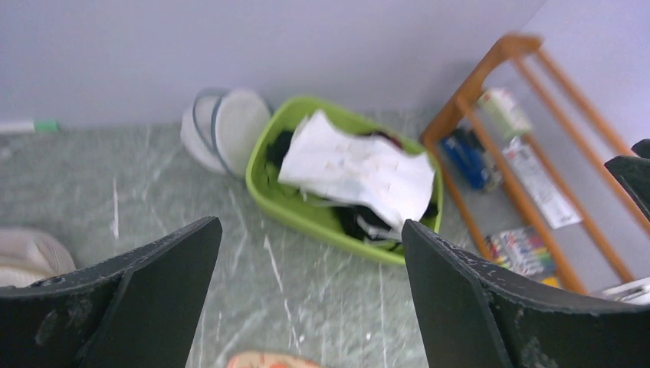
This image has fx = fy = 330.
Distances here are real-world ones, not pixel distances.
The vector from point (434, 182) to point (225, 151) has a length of 40.7 cm.
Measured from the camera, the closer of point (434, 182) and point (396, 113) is point (434, 182).
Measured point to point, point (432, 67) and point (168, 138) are 60.6 cm apart.
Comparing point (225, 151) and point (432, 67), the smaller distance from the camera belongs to point (225, 151).
